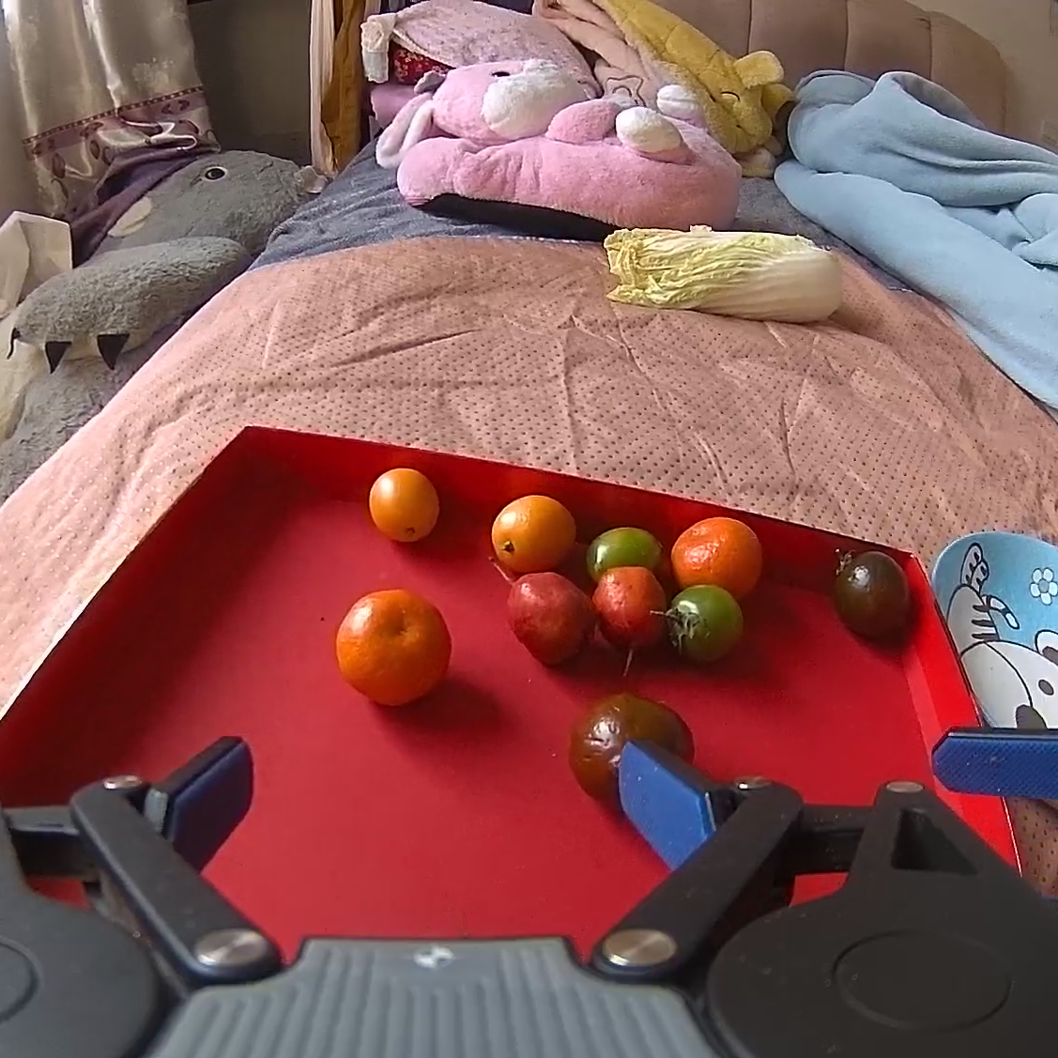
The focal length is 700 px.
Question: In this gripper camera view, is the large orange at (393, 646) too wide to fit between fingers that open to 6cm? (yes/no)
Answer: No

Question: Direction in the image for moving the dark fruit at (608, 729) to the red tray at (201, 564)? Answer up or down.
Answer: Up

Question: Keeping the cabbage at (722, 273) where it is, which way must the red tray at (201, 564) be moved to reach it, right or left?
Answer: Right

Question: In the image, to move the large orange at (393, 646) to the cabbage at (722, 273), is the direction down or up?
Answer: Up

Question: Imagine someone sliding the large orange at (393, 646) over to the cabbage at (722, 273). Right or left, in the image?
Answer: Right

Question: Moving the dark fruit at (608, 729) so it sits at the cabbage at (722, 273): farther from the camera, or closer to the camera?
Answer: Farther

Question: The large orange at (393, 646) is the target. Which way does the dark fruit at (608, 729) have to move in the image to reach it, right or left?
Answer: Left

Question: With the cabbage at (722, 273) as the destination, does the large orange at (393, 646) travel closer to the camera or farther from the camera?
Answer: Farther

